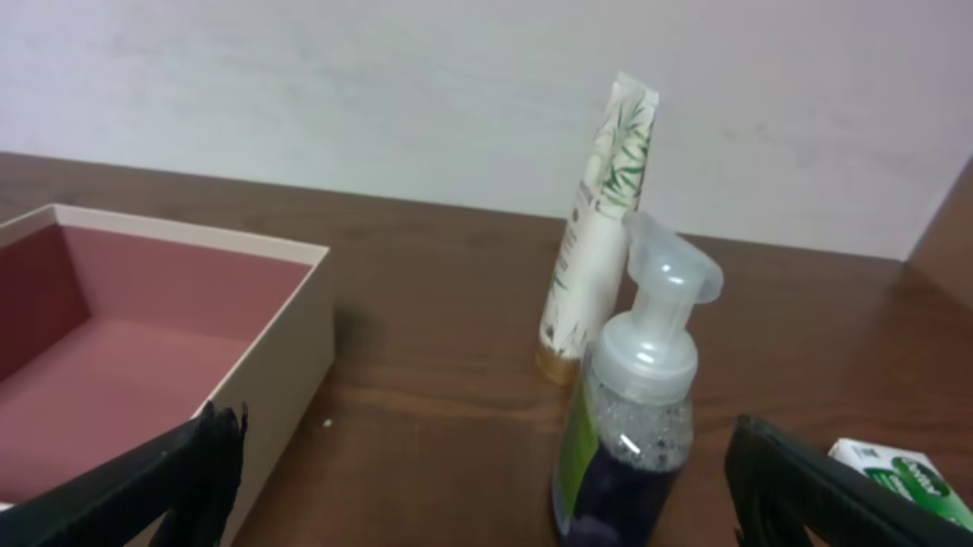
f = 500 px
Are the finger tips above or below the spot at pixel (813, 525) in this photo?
above
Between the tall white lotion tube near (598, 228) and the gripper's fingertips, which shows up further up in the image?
the tall white lotion tube near (598, 228)
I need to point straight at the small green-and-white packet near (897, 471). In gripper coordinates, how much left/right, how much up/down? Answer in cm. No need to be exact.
24 cm to the right, then 15 cm down
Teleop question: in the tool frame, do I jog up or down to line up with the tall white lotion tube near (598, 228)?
down
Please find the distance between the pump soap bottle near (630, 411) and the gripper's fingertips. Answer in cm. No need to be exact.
11 cm
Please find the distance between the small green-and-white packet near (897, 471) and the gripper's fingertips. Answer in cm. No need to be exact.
32 cm
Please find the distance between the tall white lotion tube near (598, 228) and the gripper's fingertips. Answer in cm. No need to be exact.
22 cm
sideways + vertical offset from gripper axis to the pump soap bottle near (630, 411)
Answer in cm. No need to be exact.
6 cm to the right, then 6 cm down
